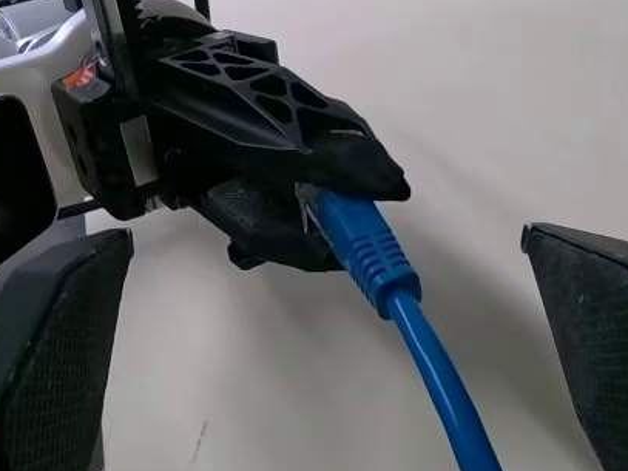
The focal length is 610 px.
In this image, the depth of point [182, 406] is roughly 9.4 in.
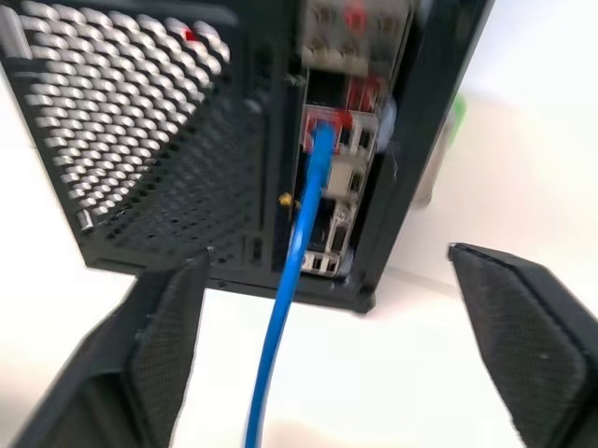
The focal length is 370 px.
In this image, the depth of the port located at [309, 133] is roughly 6.7 in.
